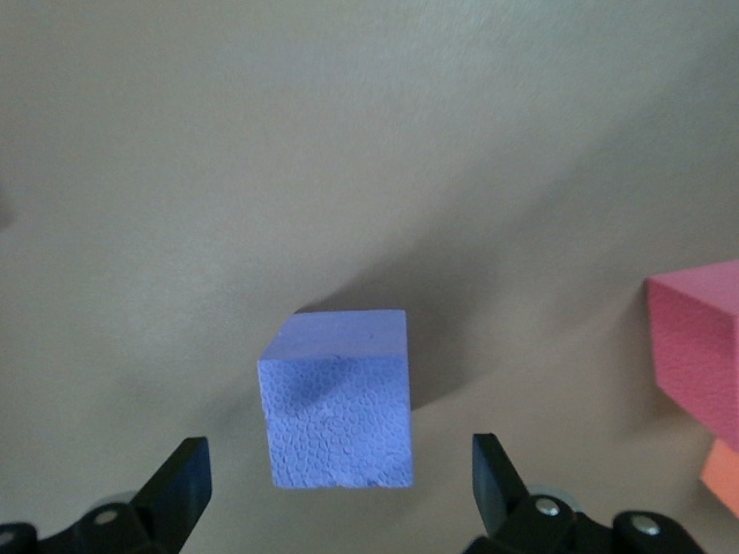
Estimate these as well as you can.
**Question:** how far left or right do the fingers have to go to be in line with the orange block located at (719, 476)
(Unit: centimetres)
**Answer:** 18.9 centimeters right.

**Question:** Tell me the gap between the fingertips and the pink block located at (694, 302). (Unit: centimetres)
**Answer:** Approximately 15.4 centimeters.

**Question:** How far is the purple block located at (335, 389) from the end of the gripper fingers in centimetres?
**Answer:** Approximately 2.1 centimeters.

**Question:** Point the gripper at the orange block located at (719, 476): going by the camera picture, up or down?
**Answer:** Down.

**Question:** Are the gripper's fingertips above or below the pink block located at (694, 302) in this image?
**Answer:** Below.

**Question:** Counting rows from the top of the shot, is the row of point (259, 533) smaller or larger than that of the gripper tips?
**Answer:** Larger.

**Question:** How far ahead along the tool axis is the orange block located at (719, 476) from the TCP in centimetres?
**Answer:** Approximately 5.6 centimeters.

